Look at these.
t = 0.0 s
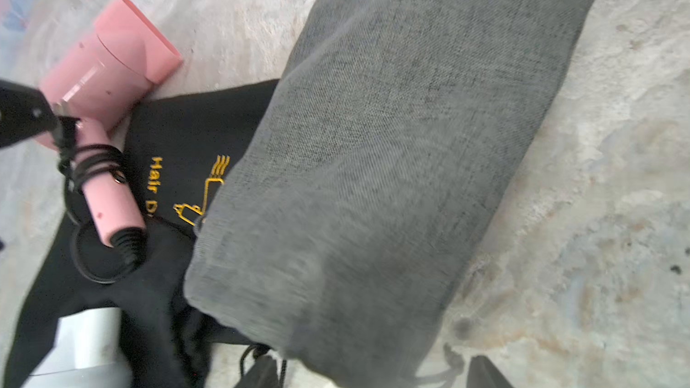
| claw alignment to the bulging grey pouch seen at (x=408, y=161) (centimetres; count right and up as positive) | 1.5, 3.4 |
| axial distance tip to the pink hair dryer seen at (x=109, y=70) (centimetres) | 26.9 |
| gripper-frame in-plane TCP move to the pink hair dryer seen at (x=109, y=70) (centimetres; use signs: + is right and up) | -27.6, 5.7 |
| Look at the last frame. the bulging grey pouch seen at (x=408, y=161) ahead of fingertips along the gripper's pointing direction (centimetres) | 8.4 |
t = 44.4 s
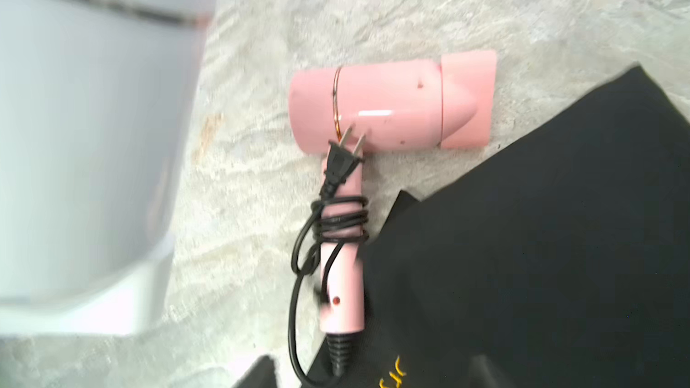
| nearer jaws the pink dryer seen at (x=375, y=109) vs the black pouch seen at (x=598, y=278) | pink dryer |
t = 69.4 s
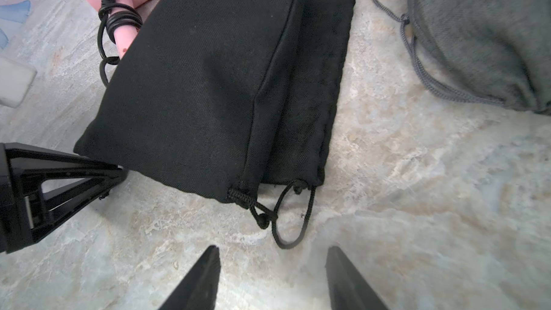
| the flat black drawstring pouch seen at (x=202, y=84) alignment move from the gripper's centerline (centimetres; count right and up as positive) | -6.3, 5.0 |
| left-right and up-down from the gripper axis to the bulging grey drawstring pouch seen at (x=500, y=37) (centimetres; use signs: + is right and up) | 15.6, 8.5 |
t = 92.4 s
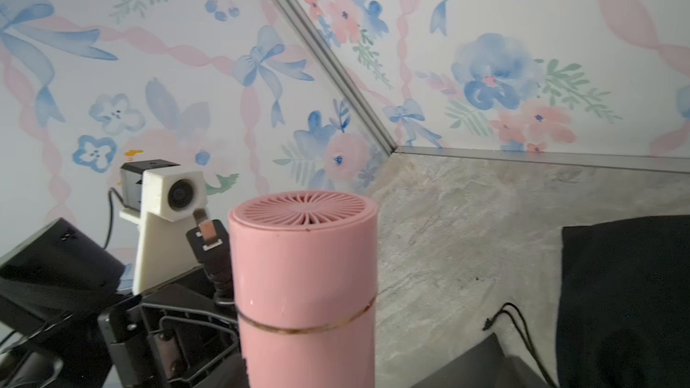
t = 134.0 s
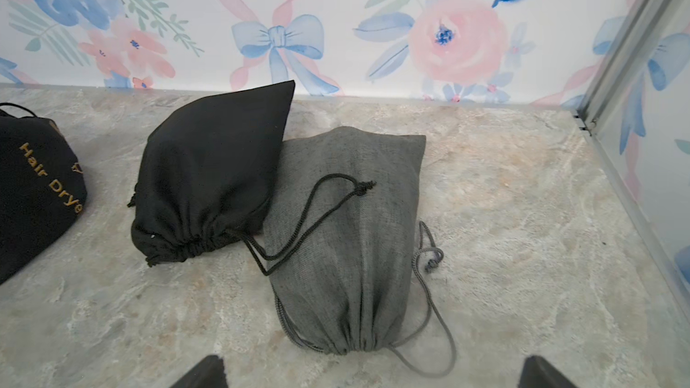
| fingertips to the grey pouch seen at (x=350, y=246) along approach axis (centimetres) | 17.2 |
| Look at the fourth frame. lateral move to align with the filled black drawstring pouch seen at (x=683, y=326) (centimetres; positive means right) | 24.7 |
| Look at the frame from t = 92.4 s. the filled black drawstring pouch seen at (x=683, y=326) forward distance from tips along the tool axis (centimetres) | 11.8 |
